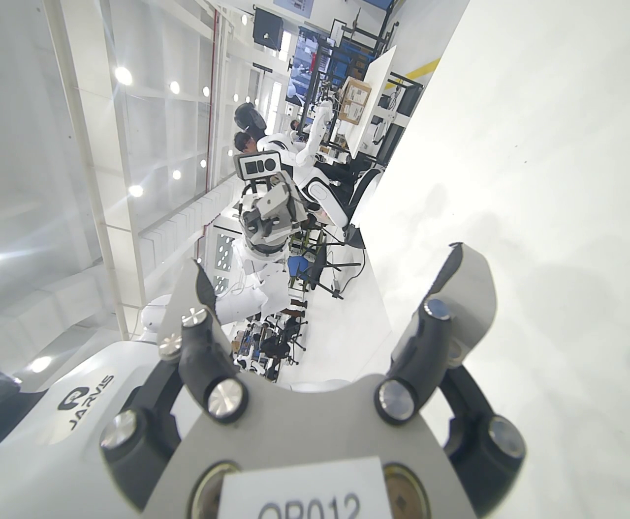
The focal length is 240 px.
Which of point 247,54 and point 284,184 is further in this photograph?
point 247,54

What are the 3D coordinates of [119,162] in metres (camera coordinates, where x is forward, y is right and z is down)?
(2.941, -2.731, -1.153)

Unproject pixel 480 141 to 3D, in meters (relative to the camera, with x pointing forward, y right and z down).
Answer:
(0.292, 0.209, -0.139)

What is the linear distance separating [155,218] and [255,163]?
197.59 inches

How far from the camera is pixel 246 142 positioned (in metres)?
1.709

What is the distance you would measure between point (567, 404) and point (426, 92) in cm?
57.0

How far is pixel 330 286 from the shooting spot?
363.9cm

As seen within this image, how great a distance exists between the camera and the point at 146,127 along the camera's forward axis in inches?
139.15

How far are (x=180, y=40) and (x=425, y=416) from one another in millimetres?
5656

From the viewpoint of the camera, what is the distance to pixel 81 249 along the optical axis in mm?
3282

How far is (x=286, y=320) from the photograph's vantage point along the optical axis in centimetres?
445.5

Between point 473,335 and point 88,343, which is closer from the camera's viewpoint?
point 473,335

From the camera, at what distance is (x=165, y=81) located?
11.919 feet

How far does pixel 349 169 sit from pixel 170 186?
391.8 cm

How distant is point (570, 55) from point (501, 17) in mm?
187

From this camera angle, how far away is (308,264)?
301.2 centimetres

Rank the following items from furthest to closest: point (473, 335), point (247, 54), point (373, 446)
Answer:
point (247, 54)
point (473, 335)
point (373, 446)

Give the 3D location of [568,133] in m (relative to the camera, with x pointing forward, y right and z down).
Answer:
(0.191, 0.214, -0.098)

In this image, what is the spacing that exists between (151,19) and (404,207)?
4.973 m

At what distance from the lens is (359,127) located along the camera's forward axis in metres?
1.546

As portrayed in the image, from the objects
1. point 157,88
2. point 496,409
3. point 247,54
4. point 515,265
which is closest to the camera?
point 496,409

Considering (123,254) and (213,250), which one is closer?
(123,254)

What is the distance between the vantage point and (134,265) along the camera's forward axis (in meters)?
3.664
